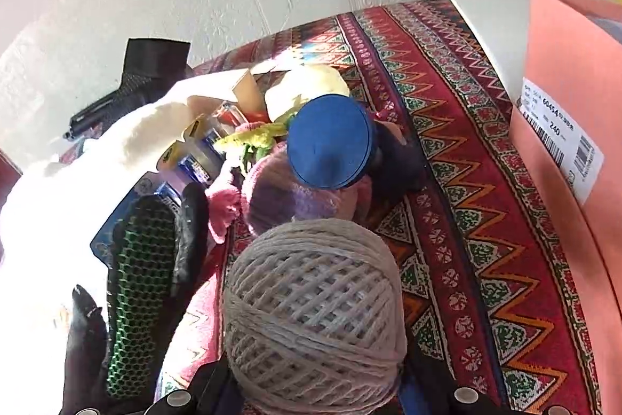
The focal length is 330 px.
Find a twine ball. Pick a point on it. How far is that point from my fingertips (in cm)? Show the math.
Where the fingertips would meet: at (325, 343), depth ~ 12.9 cm
Twine ball: at (313, 316), depth ~ 8.9 cm
Ahead = object depth - fingertip depth = 8.9 - 12.9 = -4.0 cm
Right of the fingertips ~ -0.4 cm
Down from the fingertips ~ -1.9 cm
Distance = sqrt(ahead**2 + right**2 + down**2) = sqrt((-4.0)**2 + (-0.4)**2 + (-1.9)**2) = 4.4 cm
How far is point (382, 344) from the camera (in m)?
0.092
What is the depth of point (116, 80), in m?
0.550
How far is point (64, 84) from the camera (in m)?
0.512
